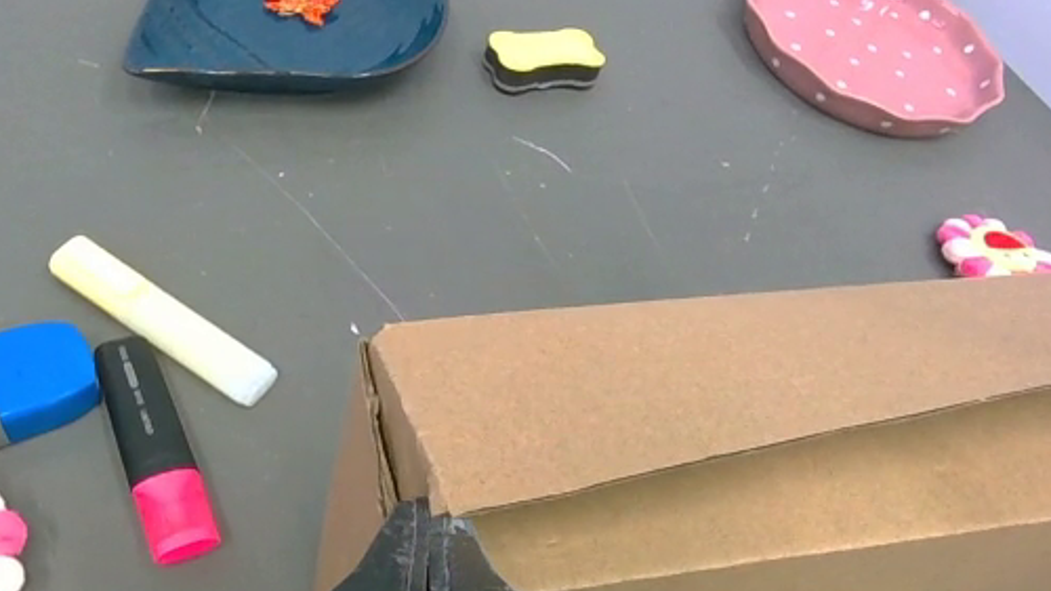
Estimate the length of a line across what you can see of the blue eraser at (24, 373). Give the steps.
Physical size ~ 4.6 cm
Edges: (10, 329), (43, 431)
Size in the image = sqrt((43 - 10)**2 + (431 - 329)**2) = 107 px
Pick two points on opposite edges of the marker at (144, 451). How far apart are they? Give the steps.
Physical size ~ 2.5 cm
Edges: (122, 458), (185, 439)
Size in the image = sqrt((185 - 122)**2 + (458 - 439)**2) = 66 px
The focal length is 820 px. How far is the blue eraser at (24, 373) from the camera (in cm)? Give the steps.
Depth = focal length * physical size / size in the image = 820 * 4.6 / 107 = 35.3 cm
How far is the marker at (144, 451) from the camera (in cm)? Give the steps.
Depth = focal length * physical size / size in the image = 820 * 2.5 / 66 = 31.1 cm
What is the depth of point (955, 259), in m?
0.491
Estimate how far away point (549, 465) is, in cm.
14.2
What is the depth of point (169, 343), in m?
0.364
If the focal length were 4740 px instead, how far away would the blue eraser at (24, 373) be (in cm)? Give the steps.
Depth = focal length * physical size / size in the image = 4740 * 4.6 / 107 = 203.8 cm
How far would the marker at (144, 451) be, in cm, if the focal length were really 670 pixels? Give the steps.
Depth = focal length * physical size / size in the image = 670 * 2.5 / 66 = 25.4 cm
